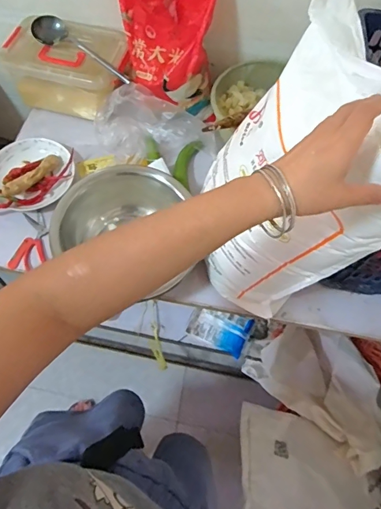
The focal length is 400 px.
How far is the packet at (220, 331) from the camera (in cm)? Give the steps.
Endpoints: (193, 314), (248, 340)
Physical span ≈ 16.9 cm
Span in pixels = √((248 − 193)² + (340 − 314)²) = 61 px
Distance from the camera = focal length × physical span ÷ span in pixels = 400 × 16.9 ÷ 61 = 110.8 cm
